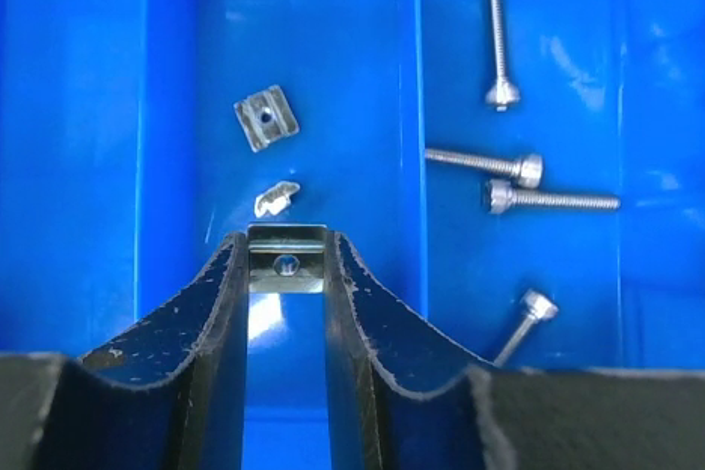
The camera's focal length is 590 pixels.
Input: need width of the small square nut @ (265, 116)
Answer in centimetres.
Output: To fit around the small square nut @ (265, 116), the fingers should spread 1.9cm.
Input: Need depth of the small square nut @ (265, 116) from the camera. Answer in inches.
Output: The z-distance from the camera to the small square nut @ (265, 116) is 8.9in.
